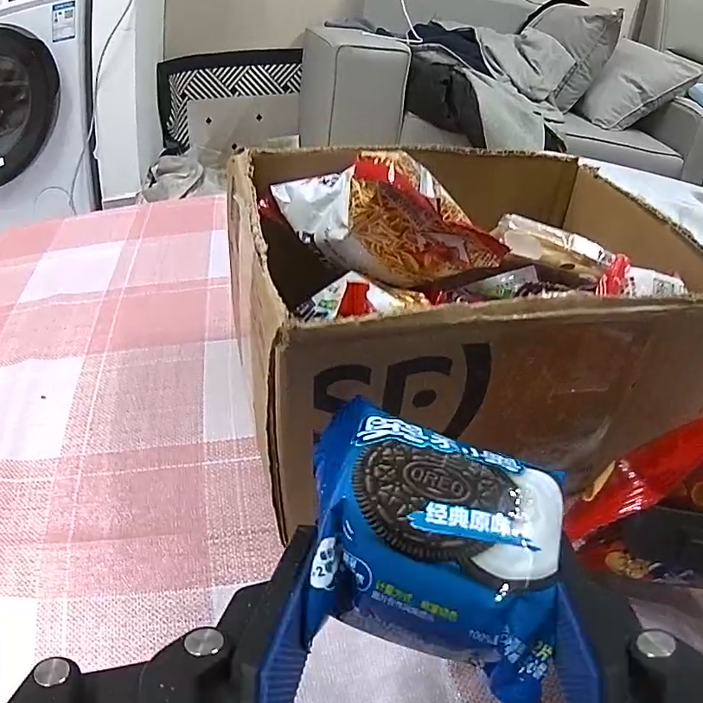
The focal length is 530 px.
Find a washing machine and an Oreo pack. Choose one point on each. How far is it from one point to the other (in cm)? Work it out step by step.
Washing machine: pixel (24, 124), depth ~ 116.7 cm
Oreo pack: pixel (437, 553), depth ~ 9.9 cm
Difference in the image plane ~ 166.5 cm
Depth difference = 116.7 - 9.9 = 106.8 cm
Straight-line distance = sqrt(difference in the image plane**2 + depth difference**2) = sqrt(166.5**2 + 106.8**2) = 197.8 cm
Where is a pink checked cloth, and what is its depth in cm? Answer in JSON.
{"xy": [44, 475], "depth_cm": 23.2}
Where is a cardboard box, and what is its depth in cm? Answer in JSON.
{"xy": [572, 381], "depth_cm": 20.6}
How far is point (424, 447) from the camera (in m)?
0.112
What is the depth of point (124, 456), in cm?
25.3
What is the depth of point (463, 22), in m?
1.759
